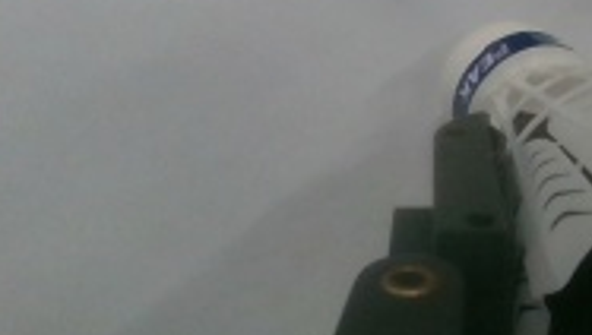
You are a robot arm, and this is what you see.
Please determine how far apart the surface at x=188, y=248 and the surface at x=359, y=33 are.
Roughly 6.0 centimetres in a straight line.

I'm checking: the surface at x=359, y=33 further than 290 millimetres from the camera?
No

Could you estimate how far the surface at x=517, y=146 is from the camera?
The surface at x=517, y=146 sits about 9.4 centimetres away.

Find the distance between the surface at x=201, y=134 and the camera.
It's 13.8 centimetres away.

